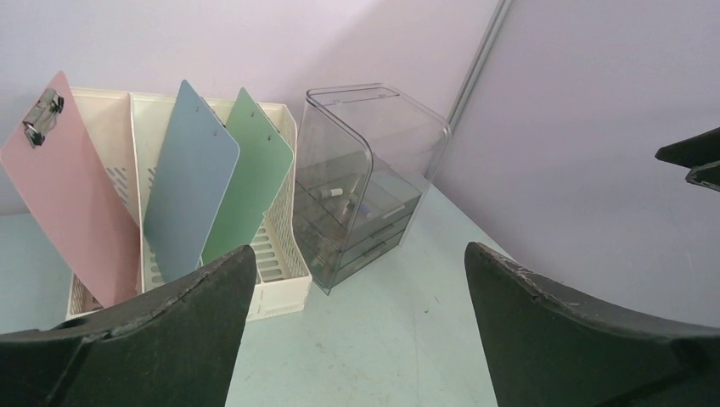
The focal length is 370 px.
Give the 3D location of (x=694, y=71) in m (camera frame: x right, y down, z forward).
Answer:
(0.618, -0.247, 0.672)

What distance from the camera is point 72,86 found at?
0.576 m

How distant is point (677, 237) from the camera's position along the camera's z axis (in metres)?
0.721

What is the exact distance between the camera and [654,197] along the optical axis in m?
0.742

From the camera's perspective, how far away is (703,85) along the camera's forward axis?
0.666 m

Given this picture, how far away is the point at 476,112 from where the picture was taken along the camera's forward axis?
41.58 inches

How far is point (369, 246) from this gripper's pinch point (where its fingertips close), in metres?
0.584

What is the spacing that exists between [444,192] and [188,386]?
1.146m

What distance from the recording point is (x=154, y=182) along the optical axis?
2.073ft

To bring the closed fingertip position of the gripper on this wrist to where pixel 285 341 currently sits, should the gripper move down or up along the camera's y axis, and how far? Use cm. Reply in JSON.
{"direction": "down", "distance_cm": 20.6}

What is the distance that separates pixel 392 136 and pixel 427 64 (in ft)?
1.463

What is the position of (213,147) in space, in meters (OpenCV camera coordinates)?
(-0.200, -0.077, 0.490)

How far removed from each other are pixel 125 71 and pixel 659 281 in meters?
1.094

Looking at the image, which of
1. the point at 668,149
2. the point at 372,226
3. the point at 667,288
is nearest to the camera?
the point at 668,149

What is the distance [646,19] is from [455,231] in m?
0.603

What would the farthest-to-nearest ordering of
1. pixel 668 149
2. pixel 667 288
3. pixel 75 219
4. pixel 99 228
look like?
1. pixel 667 288
2. pixel 99 228
3. pixel 75 219
4. pixel 668 149

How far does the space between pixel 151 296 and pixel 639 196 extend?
0.929m

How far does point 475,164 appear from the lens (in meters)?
1.082

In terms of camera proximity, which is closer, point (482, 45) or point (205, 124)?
point (205, 124)

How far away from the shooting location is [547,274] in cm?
94.4

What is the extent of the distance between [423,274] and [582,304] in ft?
2.471

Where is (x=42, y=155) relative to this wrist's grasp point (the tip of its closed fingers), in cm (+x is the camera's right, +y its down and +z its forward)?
(-35.8, -7.3, 25.8)

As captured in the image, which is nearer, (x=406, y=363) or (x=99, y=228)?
(x=99, y=228)

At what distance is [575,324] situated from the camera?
0.233ft

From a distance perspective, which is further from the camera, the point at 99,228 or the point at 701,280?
the point at 701,280

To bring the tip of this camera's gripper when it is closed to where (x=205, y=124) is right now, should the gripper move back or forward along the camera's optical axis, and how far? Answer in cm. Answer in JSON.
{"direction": "forward", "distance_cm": 35.9}

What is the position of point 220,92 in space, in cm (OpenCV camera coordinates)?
(-27.5, -21.8, 70.6)
